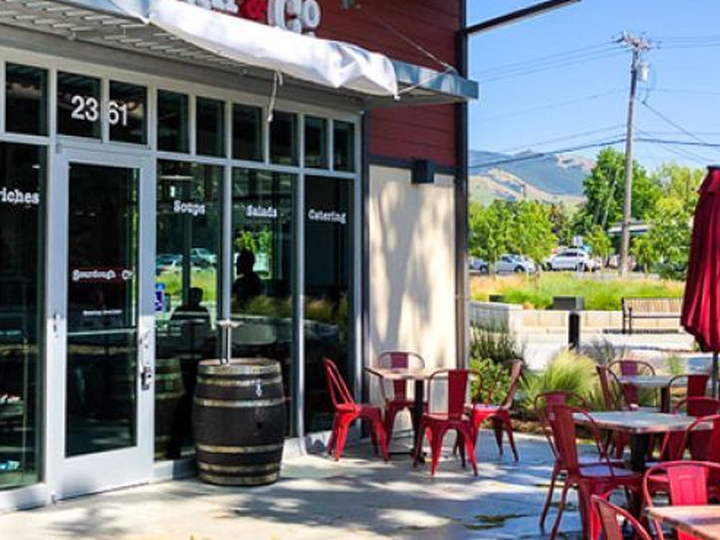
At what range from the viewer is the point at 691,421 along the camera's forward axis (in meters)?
6.85

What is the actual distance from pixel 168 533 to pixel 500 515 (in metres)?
2.20

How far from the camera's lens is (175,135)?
324 inches

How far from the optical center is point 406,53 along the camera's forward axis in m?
10.7

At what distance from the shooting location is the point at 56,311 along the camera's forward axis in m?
7.19

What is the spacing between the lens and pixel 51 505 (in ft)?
23.5

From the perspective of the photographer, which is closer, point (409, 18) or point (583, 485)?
point (583, 485)

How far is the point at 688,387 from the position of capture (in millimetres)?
9624

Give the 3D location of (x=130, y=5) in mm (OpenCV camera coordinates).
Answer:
(-1264, -1465, 5952)

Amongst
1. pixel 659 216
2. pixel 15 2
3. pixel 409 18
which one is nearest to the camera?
pixel 15 2

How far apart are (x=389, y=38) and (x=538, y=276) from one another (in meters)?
30.3

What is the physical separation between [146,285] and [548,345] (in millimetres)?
13734

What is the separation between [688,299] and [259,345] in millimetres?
3379

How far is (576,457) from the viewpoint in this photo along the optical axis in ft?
21.6

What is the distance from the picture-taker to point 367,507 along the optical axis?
746 centimetres

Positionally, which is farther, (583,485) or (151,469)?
(151,469)

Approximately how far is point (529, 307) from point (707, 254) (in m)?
21.5

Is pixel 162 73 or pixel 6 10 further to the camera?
pixel 162 73

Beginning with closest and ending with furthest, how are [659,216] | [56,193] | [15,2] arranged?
[15,2] → [56,193] → [659,216]

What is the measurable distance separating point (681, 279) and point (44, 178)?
37.6 meters

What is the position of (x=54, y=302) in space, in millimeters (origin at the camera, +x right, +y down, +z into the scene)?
(-2034, 221, 7181)

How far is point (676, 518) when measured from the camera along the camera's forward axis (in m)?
4.16

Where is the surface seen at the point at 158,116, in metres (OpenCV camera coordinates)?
(-1.50, -1.15, 8.07)
